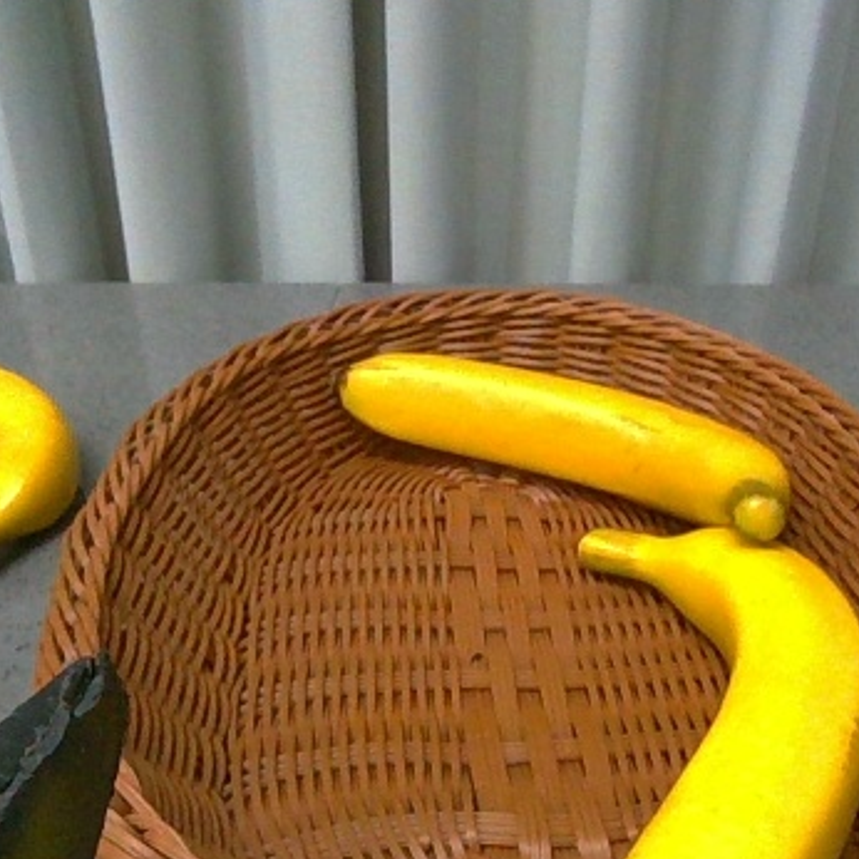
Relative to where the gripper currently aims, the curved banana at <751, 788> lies 71 millimeters to the right and 114 millimeters down.
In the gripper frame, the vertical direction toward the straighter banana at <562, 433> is down.
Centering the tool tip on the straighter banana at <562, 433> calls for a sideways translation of 48 millimeters to the right.
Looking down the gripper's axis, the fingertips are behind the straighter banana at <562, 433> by 257 millimeters.
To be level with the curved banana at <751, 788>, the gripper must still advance 85 millimeters.
